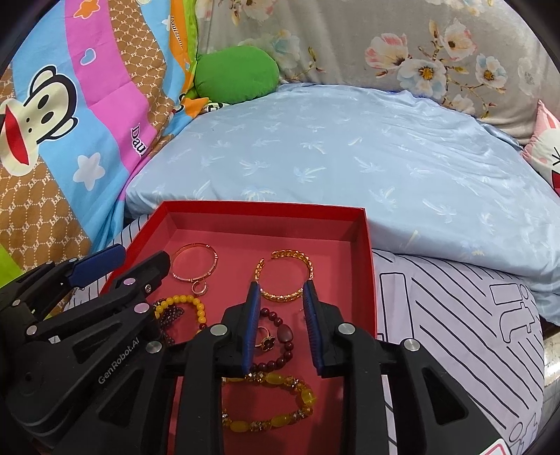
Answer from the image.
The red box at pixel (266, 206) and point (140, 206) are 9.8 inches apart.
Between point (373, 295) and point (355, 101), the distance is 27.6 inches.
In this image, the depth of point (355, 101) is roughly 23.6 inches.
